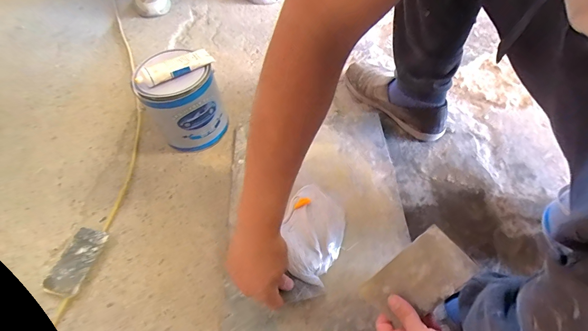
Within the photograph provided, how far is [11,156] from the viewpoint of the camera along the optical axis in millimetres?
707

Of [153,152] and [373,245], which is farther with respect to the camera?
[153,152]

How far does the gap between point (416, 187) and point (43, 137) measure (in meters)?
0.856

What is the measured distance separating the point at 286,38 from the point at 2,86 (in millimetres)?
924

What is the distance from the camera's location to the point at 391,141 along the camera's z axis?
2.267 feet

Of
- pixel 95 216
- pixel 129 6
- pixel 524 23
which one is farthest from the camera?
pixel 129 6

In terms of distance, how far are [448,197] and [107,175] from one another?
71.6cm

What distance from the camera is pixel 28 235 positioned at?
0.585 metres

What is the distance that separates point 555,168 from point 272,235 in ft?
1.964

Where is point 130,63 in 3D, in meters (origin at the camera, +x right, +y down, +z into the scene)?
(-0.454, -0.283, 0.847)

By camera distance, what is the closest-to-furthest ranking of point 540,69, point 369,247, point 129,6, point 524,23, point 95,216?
point 524,23 → point 540,69 → point 369,247 → point 95,216 → point 129,6

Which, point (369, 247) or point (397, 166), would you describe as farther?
point (397, 166)

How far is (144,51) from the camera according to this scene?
34.52 inches

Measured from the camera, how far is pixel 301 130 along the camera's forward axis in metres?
0.349

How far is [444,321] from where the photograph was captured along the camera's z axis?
41.6cm

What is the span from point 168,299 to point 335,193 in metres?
0.346

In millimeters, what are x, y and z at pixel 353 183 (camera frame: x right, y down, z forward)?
(119, 35, 608)

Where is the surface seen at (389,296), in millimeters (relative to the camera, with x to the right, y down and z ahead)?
(128, 176, 409)

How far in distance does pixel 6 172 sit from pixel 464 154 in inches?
39.74

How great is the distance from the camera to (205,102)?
0.602 meters

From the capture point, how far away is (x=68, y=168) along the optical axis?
67.1cm

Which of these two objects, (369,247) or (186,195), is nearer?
(369,247)

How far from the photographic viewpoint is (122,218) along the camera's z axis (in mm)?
599
